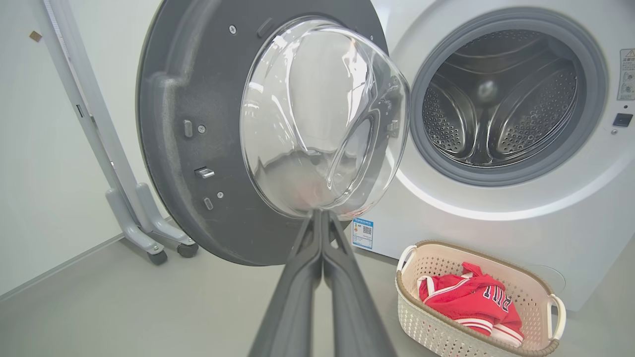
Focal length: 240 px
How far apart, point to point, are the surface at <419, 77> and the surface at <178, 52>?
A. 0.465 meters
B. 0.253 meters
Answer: A. 0.465 meters
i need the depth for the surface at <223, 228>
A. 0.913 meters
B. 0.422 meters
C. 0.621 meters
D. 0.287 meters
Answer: D. 0.287 meters
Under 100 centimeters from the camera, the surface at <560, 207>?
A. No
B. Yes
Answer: B. Yes
